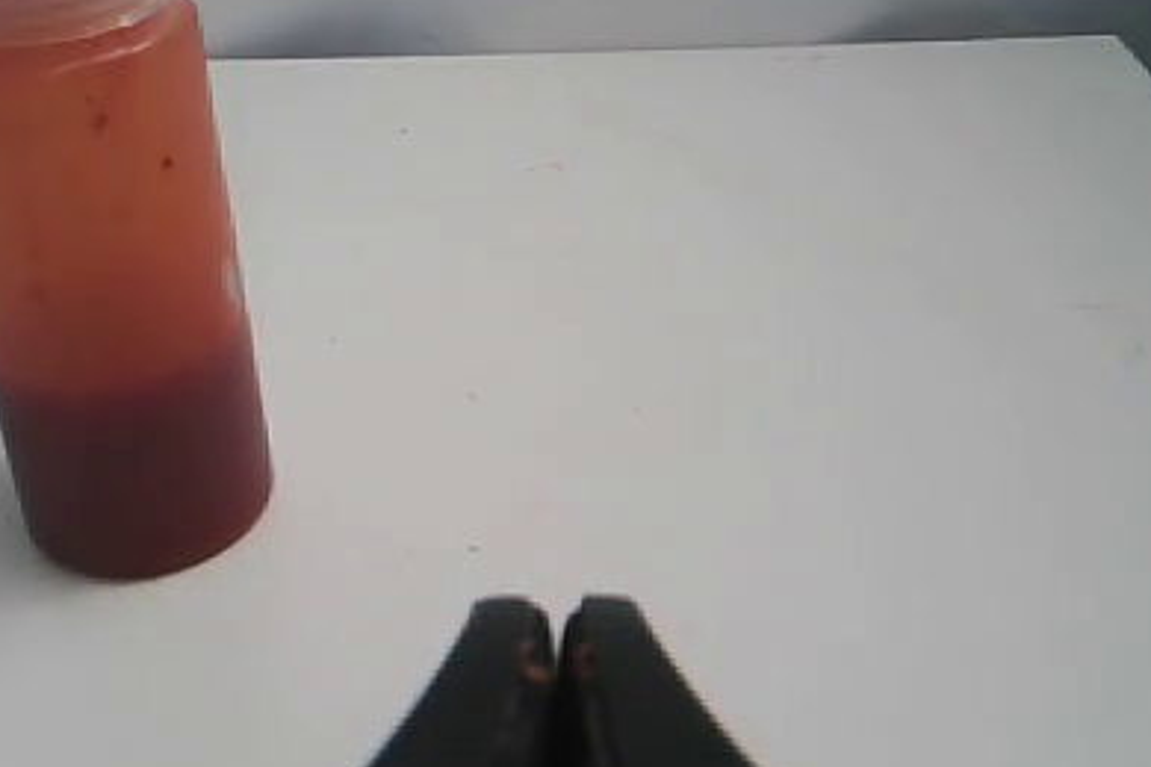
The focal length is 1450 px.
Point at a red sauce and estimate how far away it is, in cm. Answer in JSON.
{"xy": [137, 482], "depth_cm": 38.1}
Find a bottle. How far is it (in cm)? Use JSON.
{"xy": [45, 54], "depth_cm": 31.9}
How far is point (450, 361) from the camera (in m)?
0.485
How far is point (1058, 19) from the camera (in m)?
0.699
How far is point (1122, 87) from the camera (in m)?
0.661
